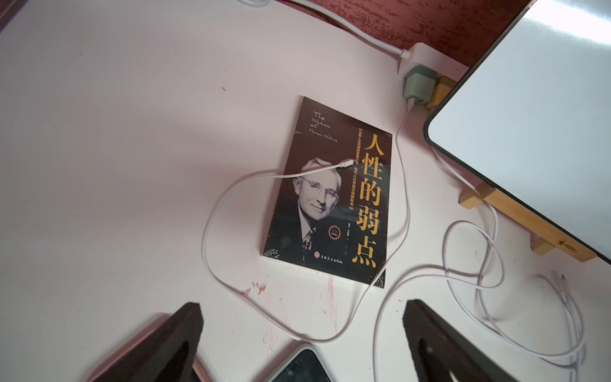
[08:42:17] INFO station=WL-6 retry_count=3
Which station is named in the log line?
WL-6
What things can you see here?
There is a dark book, white cables, a power strip with plugs, a silver panel on a wooden stand, and parts of two flat devices on a white table.
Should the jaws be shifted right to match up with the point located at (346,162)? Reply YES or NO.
YES
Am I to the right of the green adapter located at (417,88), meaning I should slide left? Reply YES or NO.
NO
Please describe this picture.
A black book with a man's portrait and gold Chinese characters lies on a white table with a white cable across it, next to plugs and a silver panel on a wooden stand, with dark gripper fingers at the bottom.
